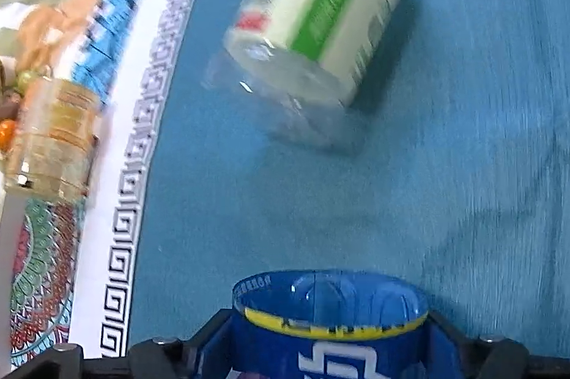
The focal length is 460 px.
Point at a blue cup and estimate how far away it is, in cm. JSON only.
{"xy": [336, 340], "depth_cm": 10.8}
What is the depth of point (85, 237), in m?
0.294
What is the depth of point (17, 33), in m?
0.782
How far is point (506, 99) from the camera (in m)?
0.191
